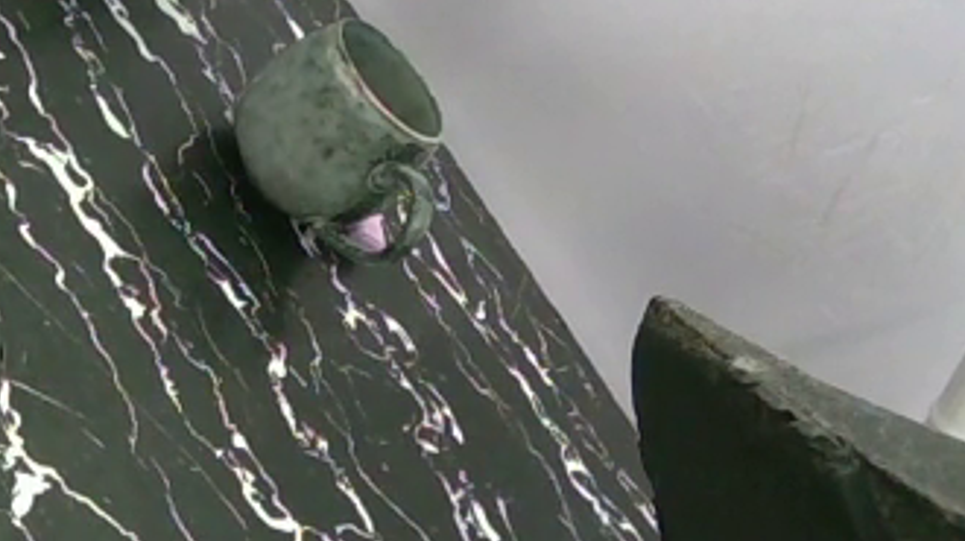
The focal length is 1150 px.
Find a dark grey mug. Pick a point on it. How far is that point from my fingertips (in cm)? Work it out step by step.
Where the fingertips would meet: at (310, 321), depth ≈ 14.9 cm
Dark grey mug: at (340, 121), depth ≈ 54.9 cm
Forward = object depth − fingertip depth = 54.9 − 14.9 = 40.0 cm
Right of the fingertips ≈ 1.0 cm
Down from the fingertips ≈ -4.4 cm
Distance = √(forward² + right² + down²) = √(40.0² + 1.0² + (-4.4)²) = 40.3 cm
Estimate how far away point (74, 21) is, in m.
0.57
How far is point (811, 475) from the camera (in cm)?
9.3
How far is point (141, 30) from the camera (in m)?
0.61
